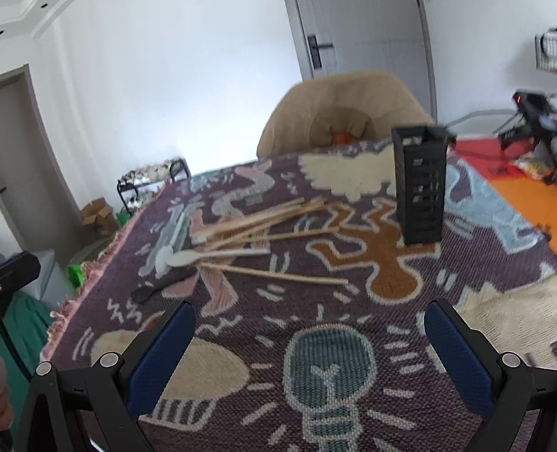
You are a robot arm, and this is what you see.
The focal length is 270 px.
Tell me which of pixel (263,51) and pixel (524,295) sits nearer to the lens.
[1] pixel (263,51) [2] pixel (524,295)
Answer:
[2]
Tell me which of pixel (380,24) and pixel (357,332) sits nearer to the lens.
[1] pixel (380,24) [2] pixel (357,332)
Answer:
[2]
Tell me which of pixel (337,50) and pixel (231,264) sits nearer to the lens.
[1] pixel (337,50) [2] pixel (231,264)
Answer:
[2]
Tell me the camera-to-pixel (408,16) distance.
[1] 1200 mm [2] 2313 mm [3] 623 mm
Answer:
[1]
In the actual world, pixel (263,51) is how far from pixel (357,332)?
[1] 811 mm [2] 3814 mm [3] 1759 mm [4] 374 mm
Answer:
[3]
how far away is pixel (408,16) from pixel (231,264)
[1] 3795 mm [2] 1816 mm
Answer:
[2]
